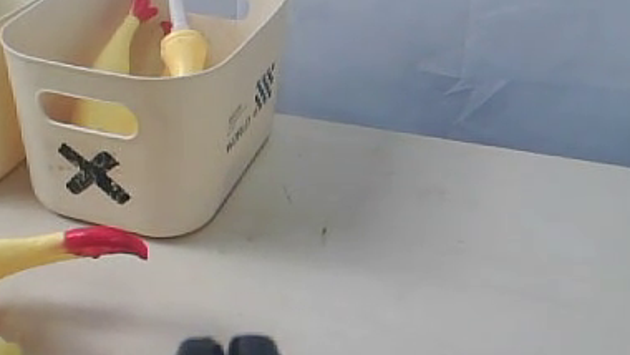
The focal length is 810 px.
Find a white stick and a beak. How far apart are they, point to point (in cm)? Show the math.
White stick: pixel (179, 17), depth: about 73.3 cm
Beak: pixel (93, 241), depth: about 48.7 cm
Difference in the image plane: about 18.5 cm
Depth difference = 73.3 - 48.7 = 24.6 cm
Straight-line distance = sqrt(difference in the image plane^2 + depth difference^2) = sqrt(18.5^2 + 24.6^2) = 30.8 cm
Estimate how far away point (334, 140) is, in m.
0.769
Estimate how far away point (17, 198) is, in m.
0.678
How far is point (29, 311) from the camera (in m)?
0.564
